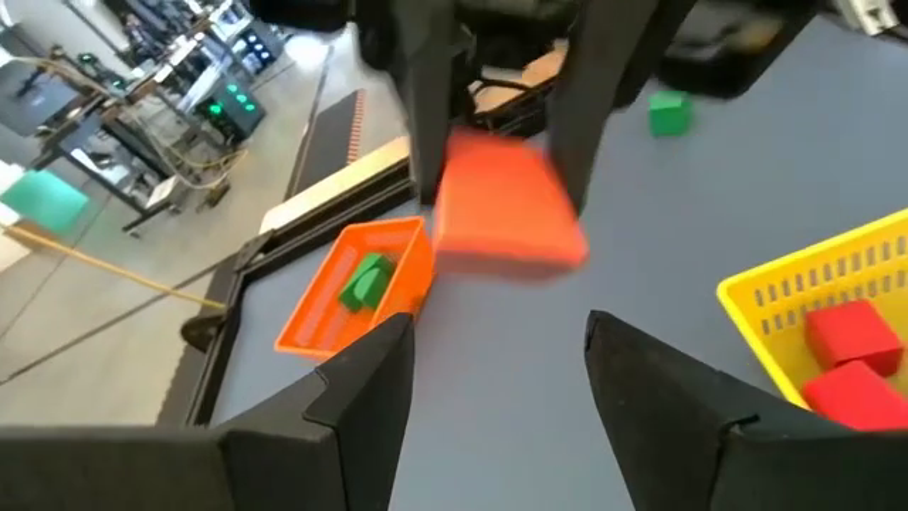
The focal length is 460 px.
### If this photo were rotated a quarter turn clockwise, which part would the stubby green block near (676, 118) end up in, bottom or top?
bottom

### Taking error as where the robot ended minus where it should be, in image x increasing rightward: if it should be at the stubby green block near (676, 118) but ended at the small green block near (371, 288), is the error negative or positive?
negative

